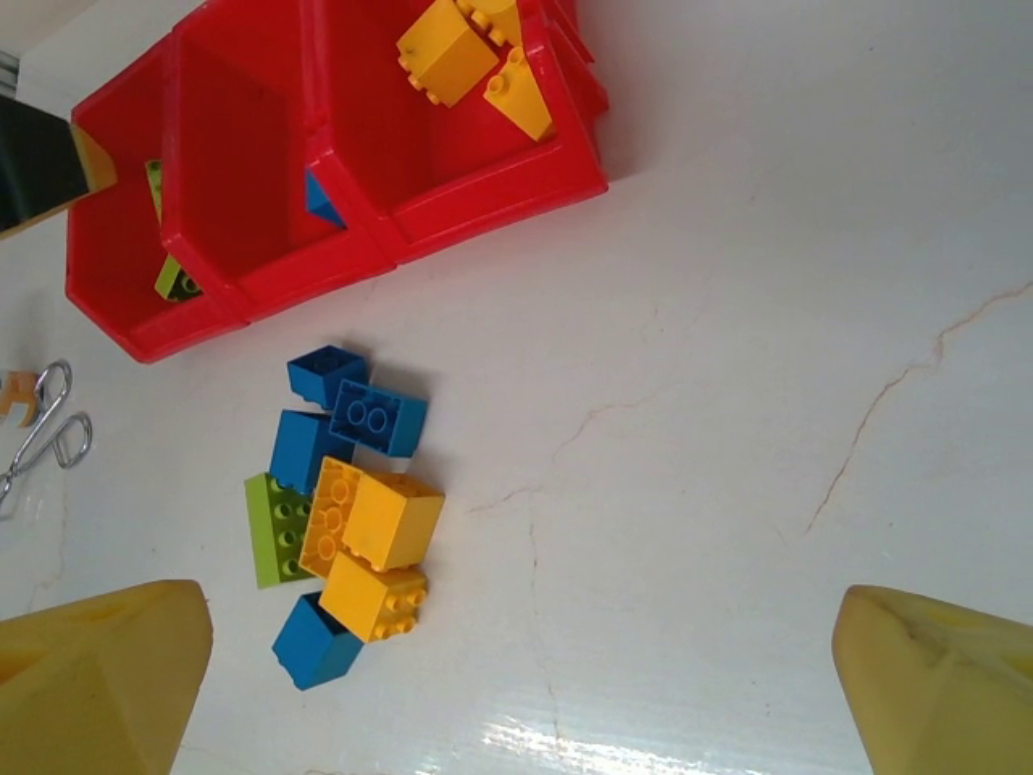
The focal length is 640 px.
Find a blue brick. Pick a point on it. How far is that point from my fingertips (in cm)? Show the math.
Where the fingertips would meet: pixel (522, 614), depth: about 9.4 cm
Blue brick: pixel (307, 443), depth: about 34.7 cm
Ahead = object depth - fingertip depth = 34.7 - 9.4 = 25.3 cm
Right of the fingertips: about -11.4 cm
Down from the fingertips: about -0.3 cm
Total distance = sqrt(ahead^2 + right^2 + down^2) = sqrt(25.3^2 + (-11.4)^2 + (-0.3)^2) = 27.8 cm
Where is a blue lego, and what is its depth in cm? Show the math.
Position in the image: (313, 646)
Edges: (289, 618), (340, 676)
Span in the image = sqrt((340 - 289)^2 + (676 - 618)^2) = 77 px
True span: about 4.3 cm
Depth = focal length * true span / span in the image = 640 * 4.3 / 77 = 35.7 cm
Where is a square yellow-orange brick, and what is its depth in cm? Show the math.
Position in the image: (396, 509)
Edges: (352, 509), (432, 536)
Span in the image = sqrt((432 - 352)^2 + (536 - 509)^2) = 84 px
True span: about 4.3 cm
Depth = focal length * true span / span in the image = 640 * 4.3 / 84 = 32.8 cm
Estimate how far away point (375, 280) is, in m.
0.38
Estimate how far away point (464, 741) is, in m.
0.31
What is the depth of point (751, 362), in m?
0.26
